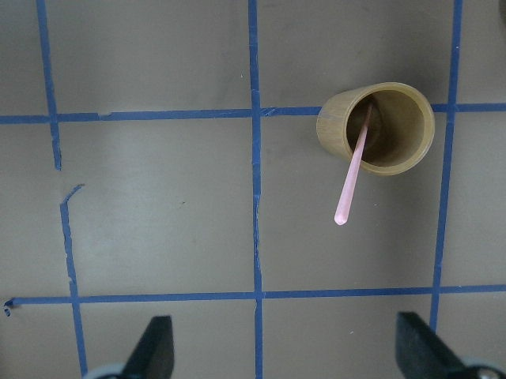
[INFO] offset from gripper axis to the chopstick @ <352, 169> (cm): right 7, then up 6
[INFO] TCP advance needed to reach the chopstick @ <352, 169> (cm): 15
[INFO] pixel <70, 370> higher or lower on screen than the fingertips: lower
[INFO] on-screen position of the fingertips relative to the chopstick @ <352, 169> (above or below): below
